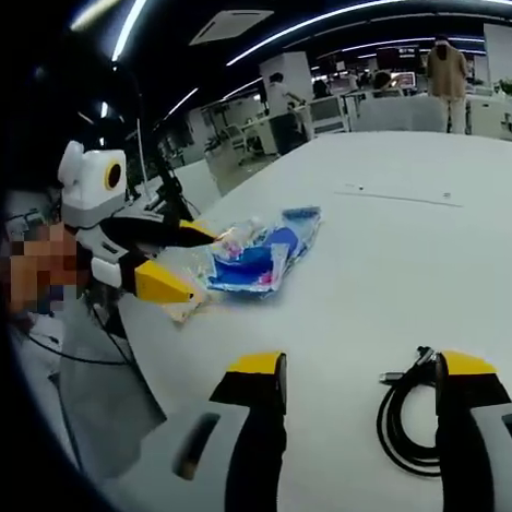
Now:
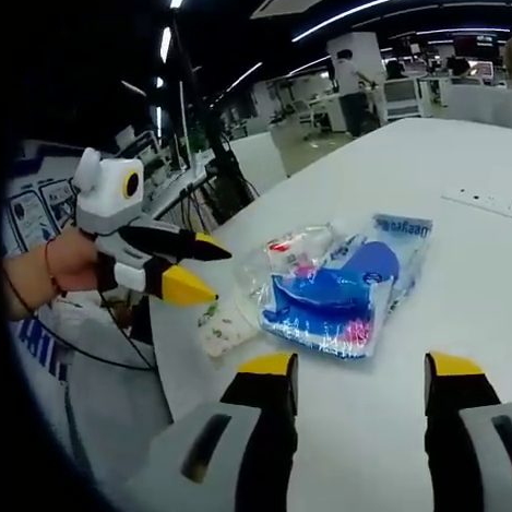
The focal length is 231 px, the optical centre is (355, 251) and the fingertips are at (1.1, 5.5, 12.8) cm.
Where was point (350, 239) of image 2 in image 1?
[266, 229]
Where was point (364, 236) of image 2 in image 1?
[275, 226]
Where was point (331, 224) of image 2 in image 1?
[251, 220]
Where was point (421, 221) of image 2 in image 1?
[312, 208]
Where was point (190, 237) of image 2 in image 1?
[173, 225]
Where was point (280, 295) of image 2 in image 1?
[218, 266]
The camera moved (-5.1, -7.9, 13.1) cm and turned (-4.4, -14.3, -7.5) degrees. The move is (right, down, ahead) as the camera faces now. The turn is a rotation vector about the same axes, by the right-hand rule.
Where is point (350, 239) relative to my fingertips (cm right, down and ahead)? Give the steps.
In image 1: (266, 229)
Lens distortion: too large to triangulate
Depth by eye ≈ 35.0 cm
Right of the camera = (x - centre x) × depth / focal length = (350 - 355) × 35.0 / 231 = -0.8 cm
Down from the camera = (y - centre y) × depth / focal length = (239 - 251) × 35.0 / 231 = -1.8 cm
From the fingertips = (right, down, depth) - fingertips = (-0.8, -1.8, 35.0) - (1.1, 5.5, 12.8) = (-1.9, -7.3, 22.2) cm
Would the fingertips close on that exact spot? no
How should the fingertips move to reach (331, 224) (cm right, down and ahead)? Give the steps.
In image 1: (251, 220)
Lens distortion: too large to triangulate
Depth by eye ≈ 33.3 cm
Right of the camera = (x - centre x) × depth / focal length = (331 - 355) × 33.3 / 231 = -3.5 cm
Down from the camera = (y - centre y) × depth / focal length = (224 - 251) × 33.3 / 231 = -3.9 cm
From the fingertips = (right, down, depth) - fingertips = (-3.5, -3.9, 33.3) - (1.1, 5.5, 12.8) = (-4.6, -9.4, 20.5) cm
Would the fingertips close on that exact spot? no
